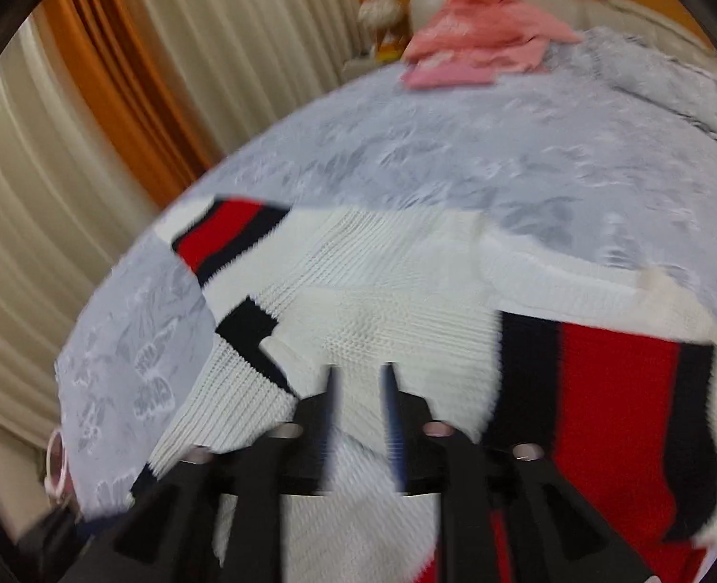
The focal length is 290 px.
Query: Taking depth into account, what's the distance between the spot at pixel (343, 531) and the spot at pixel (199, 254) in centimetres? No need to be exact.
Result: 36 centimeters
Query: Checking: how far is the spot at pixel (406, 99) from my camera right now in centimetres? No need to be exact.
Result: 53 centimeters
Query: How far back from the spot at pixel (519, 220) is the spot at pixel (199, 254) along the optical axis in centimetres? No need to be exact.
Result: 11 centimeters
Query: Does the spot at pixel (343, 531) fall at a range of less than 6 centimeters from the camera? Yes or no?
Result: no
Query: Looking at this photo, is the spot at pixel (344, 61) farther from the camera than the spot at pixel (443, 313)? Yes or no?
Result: yes
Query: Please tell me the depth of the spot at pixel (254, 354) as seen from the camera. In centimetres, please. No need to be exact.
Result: 23 centimeters
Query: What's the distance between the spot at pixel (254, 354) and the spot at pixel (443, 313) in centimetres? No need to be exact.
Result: 15 centimeters
